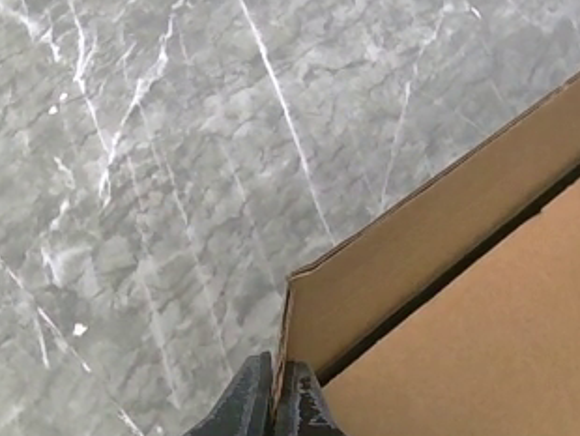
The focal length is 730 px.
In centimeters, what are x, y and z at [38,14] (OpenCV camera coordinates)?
(-13.9, -11.2, 42.1)

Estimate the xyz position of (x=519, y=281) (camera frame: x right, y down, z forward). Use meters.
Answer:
(0.060, 0.017, 0.190)

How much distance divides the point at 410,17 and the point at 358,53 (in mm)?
51

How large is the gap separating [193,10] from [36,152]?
130mm

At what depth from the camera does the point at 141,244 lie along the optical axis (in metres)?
0.376

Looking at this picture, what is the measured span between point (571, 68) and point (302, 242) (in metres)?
0.240

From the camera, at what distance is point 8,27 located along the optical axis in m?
0.413

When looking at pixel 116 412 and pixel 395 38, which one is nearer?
pixel 116 412

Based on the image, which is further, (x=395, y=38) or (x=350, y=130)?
(x=395, y=38)

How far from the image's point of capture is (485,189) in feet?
0.543

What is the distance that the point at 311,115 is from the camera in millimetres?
434

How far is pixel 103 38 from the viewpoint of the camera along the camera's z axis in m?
0.424

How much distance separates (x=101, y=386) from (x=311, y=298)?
0.237 m

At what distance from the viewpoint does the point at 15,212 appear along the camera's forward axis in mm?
369

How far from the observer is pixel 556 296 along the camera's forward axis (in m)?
0.191

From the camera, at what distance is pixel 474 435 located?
0.168 m

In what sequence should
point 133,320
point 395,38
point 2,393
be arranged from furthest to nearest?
point 395,38 > point 133,320 > point 2,393

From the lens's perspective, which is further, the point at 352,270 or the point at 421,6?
the point at 421,6

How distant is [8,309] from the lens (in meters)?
0.347

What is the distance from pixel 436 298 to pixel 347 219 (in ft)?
0.745

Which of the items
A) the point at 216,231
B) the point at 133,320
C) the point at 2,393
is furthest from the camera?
the point at 216,231

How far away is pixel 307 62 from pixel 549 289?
0.941 feet

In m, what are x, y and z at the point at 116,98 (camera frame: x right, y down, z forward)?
(-0.094, -0.064, 0.409)
